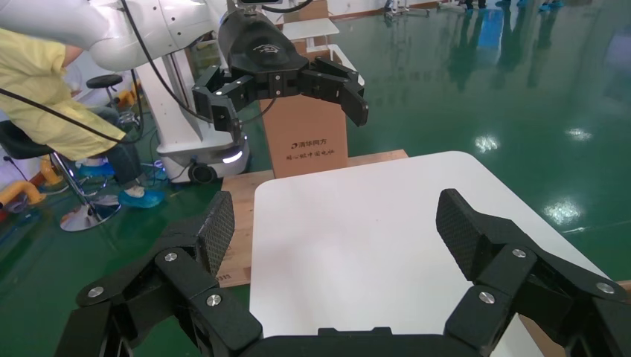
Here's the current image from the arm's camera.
(1) Point to a cardboard carton.
Solution: x=306, y=140
(2) Estimate the real-world distance between the spot at x=183, y=286 and the spot at x=600, y=130. In millimeters, please.
Solution: 2681
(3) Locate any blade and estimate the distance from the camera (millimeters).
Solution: Not found
(4) Distance of the spot at x=616, y=228 from the lens? In millimeters, please.
Solution: 1375
